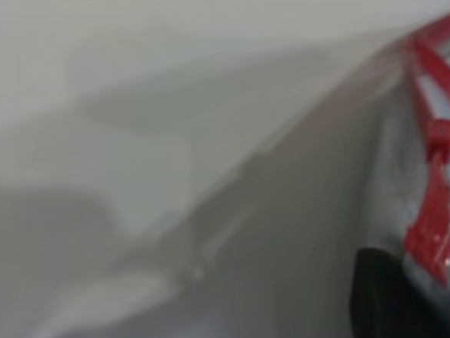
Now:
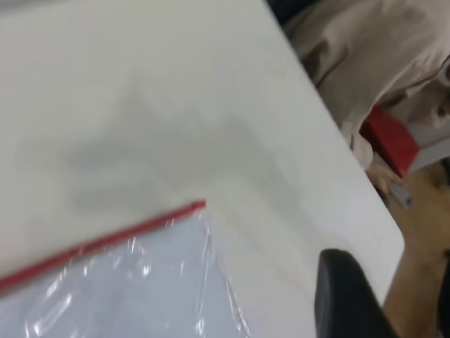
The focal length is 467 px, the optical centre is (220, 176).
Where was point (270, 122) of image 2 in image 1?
out of view
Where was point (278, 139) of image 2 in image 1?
out of view
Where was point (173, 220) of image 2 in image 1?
out of view
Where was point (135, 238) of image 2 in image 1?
out of view
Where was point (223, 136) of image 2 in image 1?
out of view
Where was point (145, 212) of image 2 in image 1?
out of view
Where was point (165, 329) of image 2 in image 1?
out of view
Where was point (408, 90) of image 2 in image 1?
out of view
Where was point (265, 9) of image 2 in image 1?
out of view
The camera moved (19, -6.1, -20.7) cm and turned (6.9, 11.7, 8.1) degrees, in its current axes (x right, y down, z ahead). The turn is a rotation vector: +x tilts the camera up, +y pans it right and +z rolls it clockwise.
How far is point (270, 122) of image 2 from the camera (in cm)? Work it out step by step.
Match in image 1: out of view, so can't triangulate
Depth by eye ≈ 73.2 cm
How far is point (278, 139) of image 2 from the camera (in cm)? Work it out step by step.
Match in image 1: out of view, so can't triangulate
Depth by eye ≈ 73.0 cm
